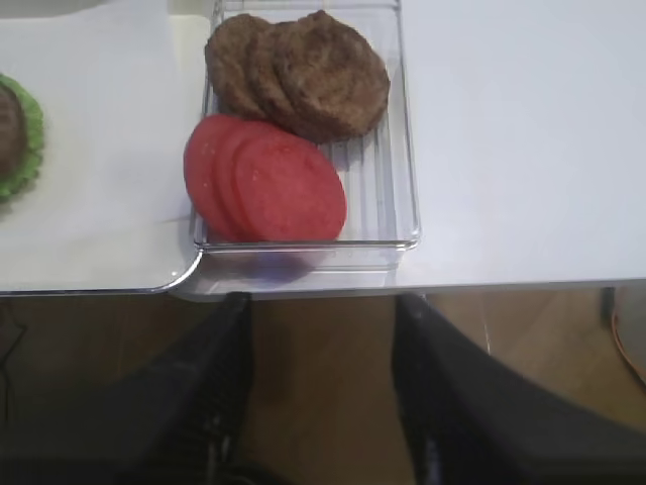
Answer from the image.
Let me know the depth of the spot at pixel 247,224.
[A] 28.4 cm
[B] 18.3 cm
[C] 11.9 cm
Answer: [A]
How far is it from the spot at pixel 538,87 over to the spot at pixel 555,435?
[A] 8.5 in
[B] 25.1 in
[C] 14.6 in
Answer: [C]
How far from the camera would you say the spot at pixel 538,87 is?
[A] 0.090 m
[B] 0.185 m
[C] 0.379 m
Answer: [C]
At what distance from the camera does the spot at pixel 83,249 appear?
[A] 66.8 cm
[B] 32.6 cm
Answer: [B]
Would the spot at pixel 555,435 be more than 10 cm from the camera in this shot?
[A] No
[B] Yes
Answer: [A]
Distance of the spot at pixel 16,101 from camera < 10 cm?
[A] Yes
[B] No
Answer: [B]
